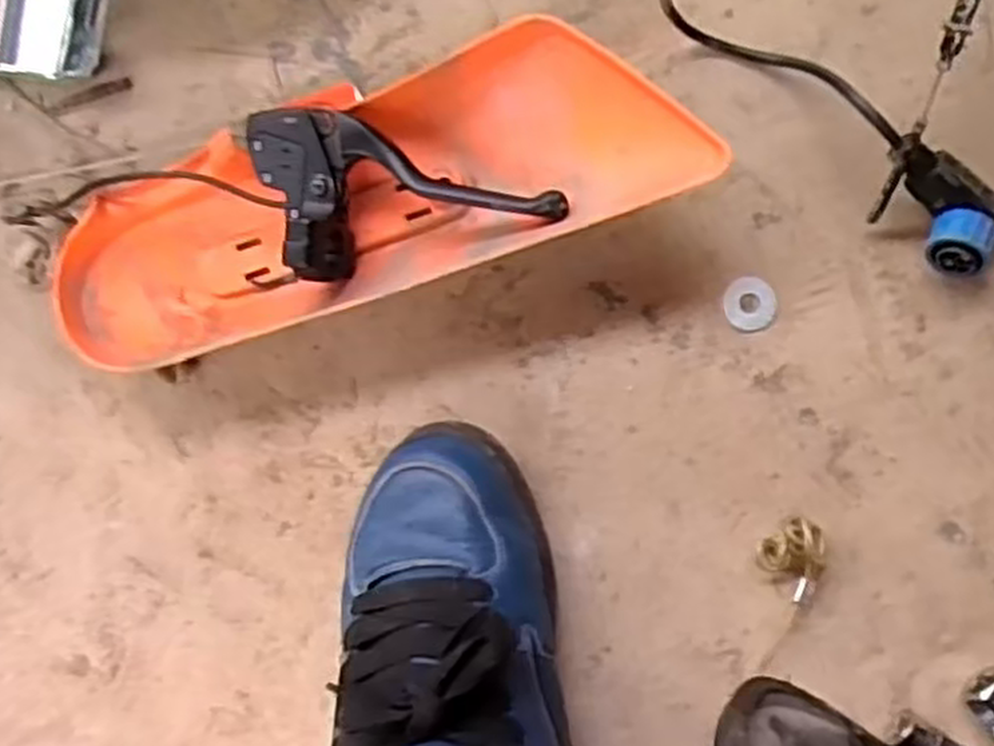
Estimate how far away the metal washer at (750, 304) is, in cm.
48.7
